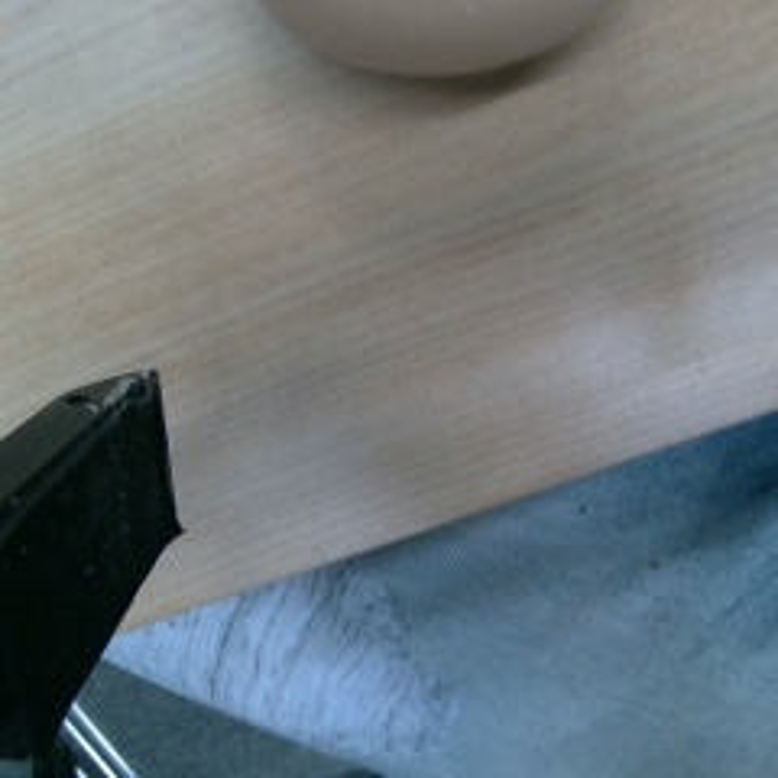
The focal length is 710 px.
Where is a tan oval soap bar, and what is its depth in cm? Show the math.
Pixel: (390, 37)
Edges: (299, 37), (568, 37)
Size in the image = 568 - 299 = 269 px
Physical size ≈ 3.6 cm
Depth = focal length × physical size / size in the image = 710 × 3.6 / 269 = 9.5 cm
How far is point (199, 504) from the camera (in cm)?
12.8
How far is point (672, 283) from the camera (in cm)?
11.3
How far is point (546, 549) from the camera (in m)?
0.195
